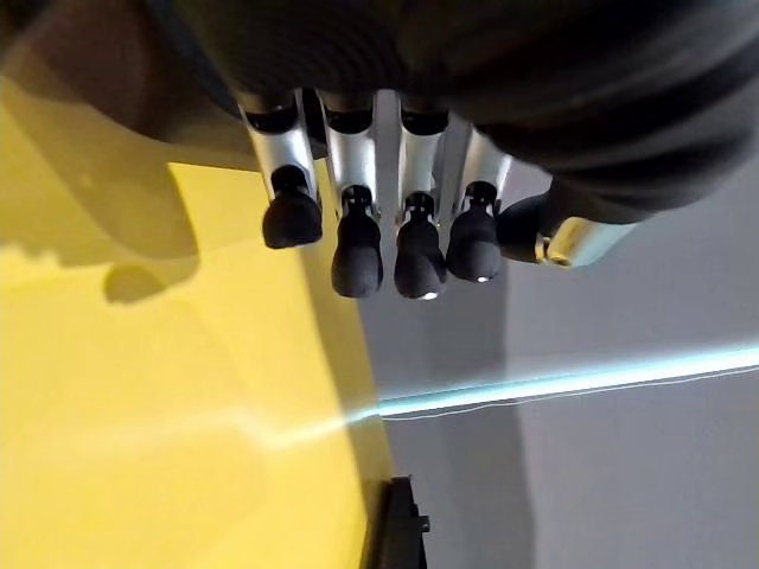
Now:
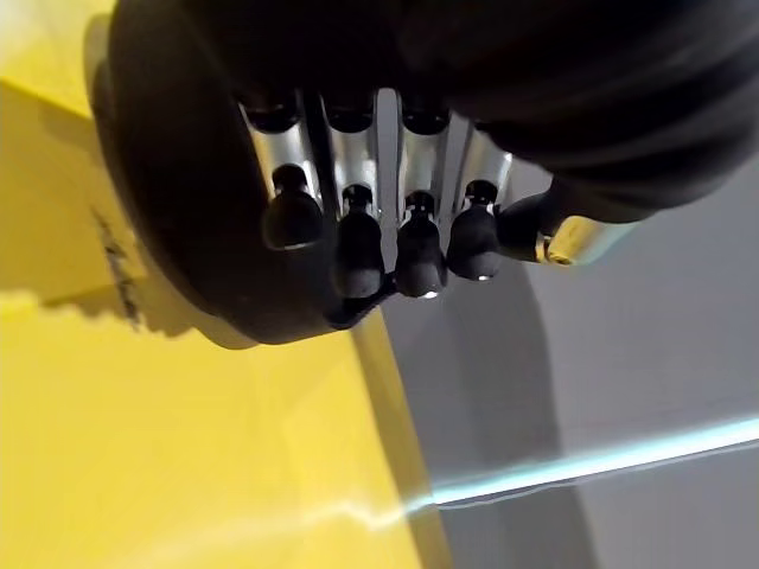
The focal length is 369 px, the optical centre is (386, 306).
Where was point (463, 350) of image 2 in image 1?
hidden
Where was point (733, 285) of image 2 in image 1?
[698, 225]
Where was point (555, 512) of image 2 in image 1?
[494, 427]
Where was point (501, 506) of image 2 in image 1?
[444, 420]
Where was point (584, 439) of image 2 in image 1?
[529, 364]
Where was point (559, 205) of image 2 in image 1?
on the gripper
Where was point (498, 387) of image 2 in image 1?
[456, 310]
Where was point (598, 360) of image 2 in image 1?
[555, 291]
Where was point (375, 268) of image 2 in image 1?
on the gripper
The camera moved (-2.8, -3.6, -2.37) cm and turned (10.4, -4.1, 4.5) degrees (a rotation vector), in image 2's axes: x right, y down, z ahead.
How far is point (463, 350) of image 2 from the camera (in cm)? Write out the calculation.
In image 1: hidden, so can't triangulate
Depth ≈ 76.3 cm
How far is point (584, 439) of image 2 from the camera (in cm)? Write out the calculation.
In image 1: (529, 364)
Lens distortion: small
With the camera's turn undone = (529, 364) rotated by (-10.4, 4.1, -4.5) degrees = (575, 425)
Shift in y = 425 - 439 = -14 px
Pixels from centre = 425 - 306 = 119 px
Depth = (focal length * move down - pixels from centre * move ahead) / shift = (369 * (-3.6) - 119 * (-2.37)) / (-14) = (-1328.4 - (-282.03)) / (-14) = -1046.37 / (-14) = 74.7 cm
